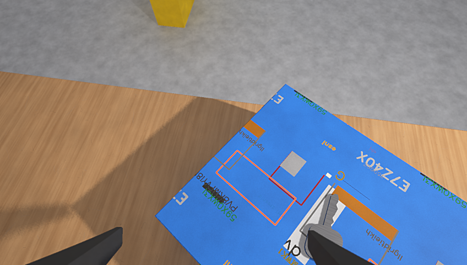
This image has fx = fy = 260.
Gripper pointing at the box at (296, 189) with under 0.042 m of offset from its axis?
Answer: No
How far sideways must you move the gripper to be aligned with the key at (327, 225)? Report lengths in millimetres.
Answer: Roughly 87 mm to the right.
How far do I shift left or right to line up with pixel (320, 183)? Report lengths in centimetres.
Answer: Looks like 8.8 cm to the right.
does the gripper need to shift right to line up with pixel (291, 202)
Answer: Yes
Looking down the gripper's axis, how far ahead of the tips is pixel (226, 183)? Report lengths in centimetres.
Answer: 8.7 cm in the pointing direction.
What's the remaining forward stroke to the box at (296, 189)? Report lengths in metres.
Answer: The box at (296, 189): 0.083 m.
